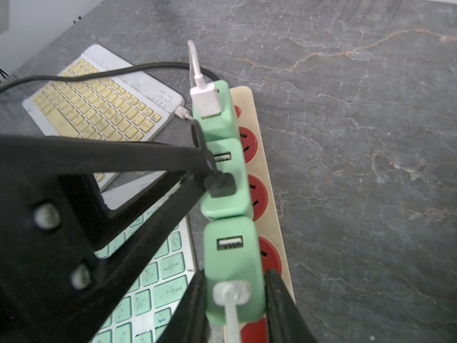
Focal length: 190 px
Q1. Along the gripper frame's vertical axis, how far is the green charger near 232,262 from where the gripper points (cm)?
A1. up 1.6

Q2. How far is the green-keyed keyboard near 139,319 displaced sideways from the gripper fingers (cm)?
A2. left 7.5

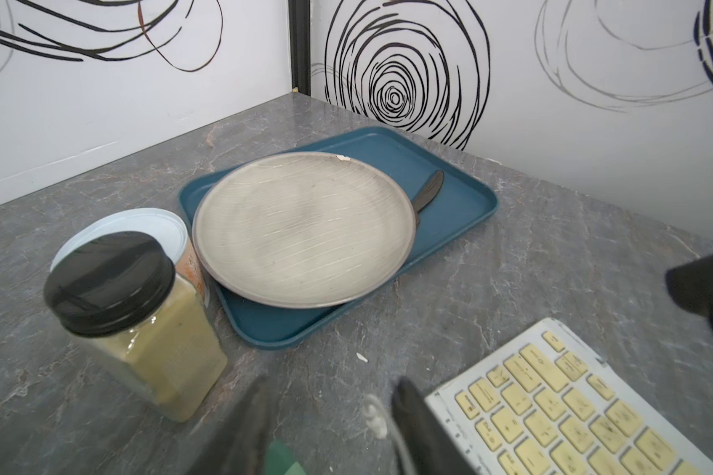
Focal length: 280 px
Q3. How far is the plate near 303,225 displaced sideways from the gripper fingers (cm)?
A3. left 2.9

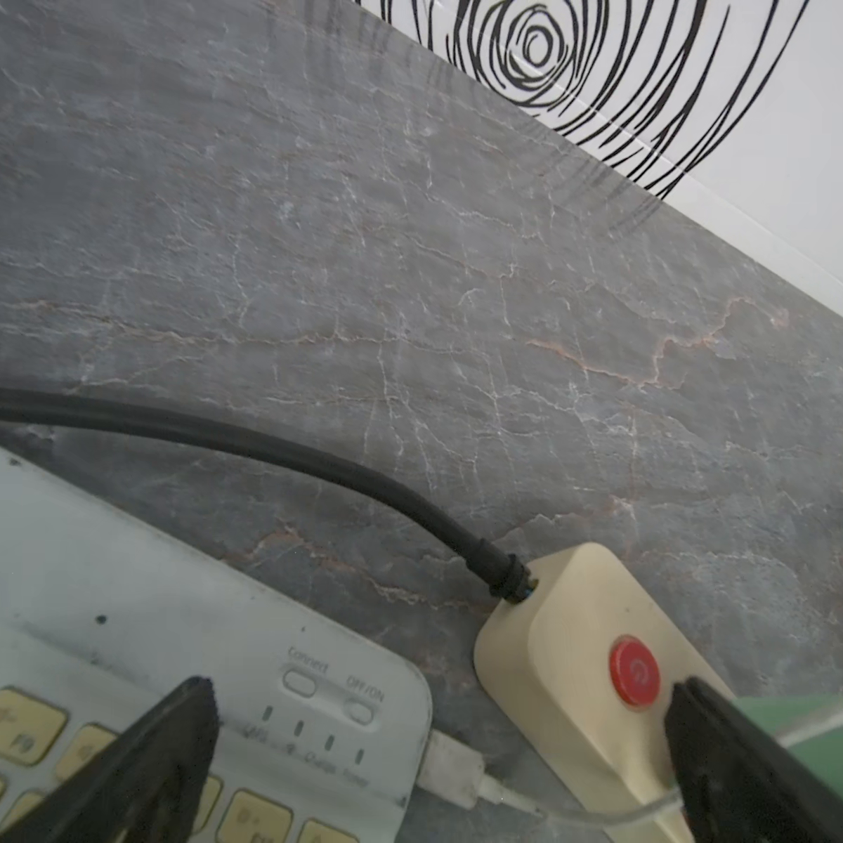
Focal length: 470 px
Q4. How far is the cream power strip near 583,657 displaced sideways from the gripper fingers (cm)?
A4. right 3.6

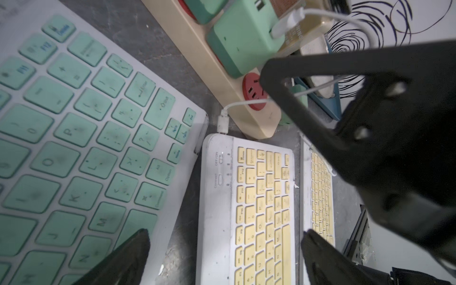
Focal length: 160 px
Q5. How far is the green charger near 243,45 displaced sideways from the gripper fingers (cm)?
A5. right 1.2

